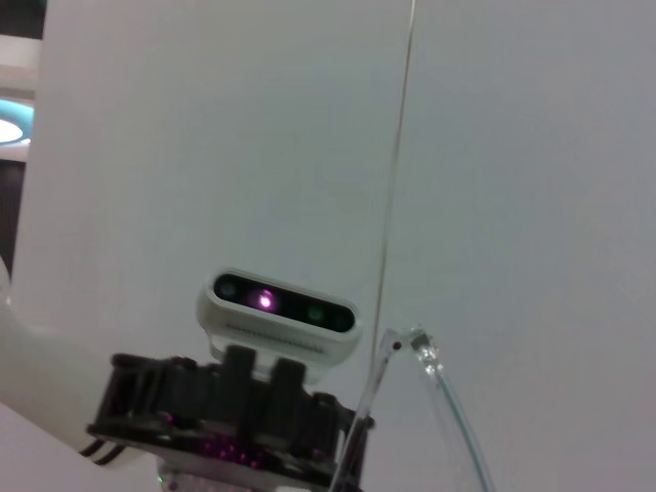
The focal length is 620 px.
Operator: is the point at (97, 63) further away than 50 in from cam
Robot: no
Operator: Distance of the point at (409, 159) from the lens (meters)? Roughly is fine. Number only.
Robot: 0.67
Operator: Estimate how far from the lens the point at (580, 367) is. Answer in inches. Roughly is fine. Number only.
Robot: 26
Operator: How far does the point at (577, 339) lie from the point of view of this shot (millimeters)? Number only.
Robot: 664
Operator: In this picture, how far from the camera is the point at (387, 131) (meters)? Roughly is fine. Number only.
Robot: 0.67
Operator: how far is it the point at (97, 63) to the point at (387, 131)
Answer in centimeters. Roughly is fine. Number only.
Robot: 33
